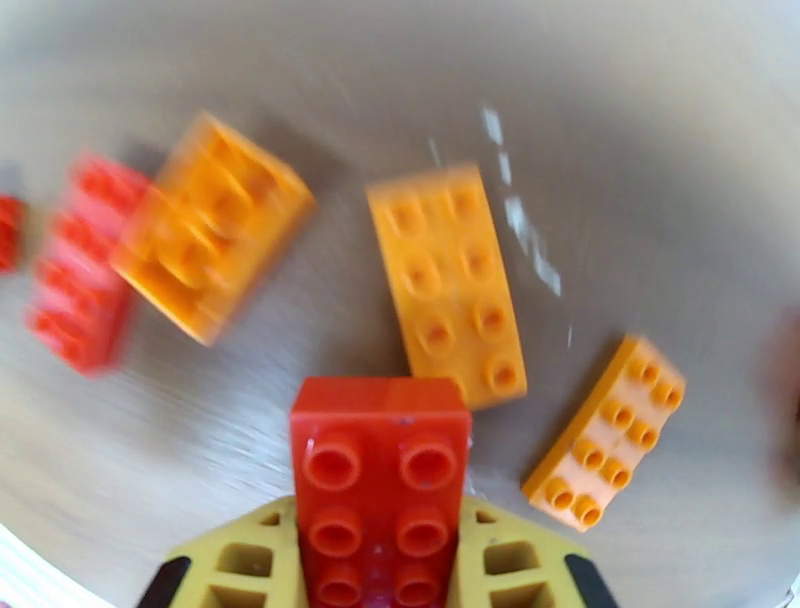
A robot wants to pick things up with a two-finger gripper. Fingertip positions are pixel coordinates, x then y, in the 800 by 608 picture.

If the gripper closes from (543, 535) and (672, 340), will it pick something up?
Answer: Yes

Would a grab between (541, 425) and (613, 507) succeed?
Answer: Yes

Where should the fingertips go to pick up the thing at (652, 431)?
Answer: [[557, 401], [647, 468]]

